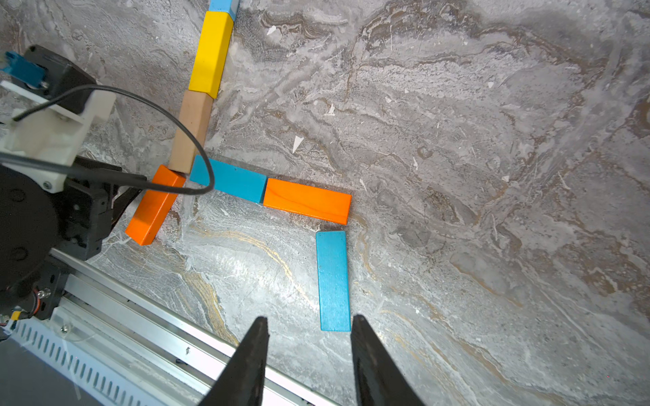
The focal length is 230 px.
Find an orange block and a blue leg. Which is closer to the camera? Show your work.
Orange block: pixel (154, 206), depth ≈ 26.8 cm
Blue leg: pixel (332, 280), depth ≈ 22.5 cm
Compare the depths: 22.5 < 26.8
Answer: blue leg
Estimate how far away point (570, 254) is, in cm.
20.0
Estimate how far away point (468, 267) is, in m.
0.21
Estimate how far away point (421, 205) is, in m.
0.23
